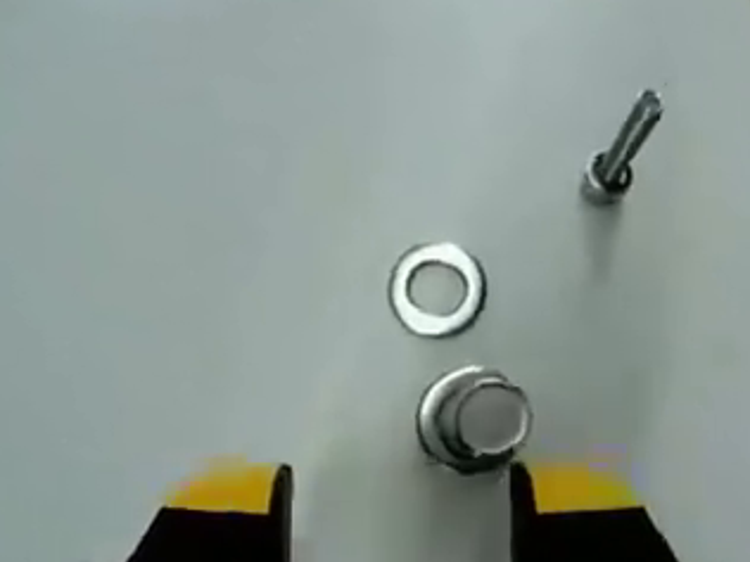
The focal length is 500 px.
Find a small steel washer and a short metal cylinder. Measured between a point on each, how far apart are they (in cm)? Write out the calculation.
Small steel washer: pixel (447, 257), depth ~ 19.7 cm
Short metal cylinder: pixel (473, 411), depth ~ 11.4 cm
Offset across the image ~ 3.5 cm
Depth offset = 19.7 - 11.4 = 8.3 cm
Total distance = sqrt(offset across the image**2 + depth offset**2) = sqrt(3.5**2 + 8.3**2) = 9.0 cm
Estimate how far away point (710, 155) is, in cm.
20.7
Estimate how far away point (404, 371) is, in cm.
18.4
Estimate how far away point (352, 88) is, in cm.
23.2
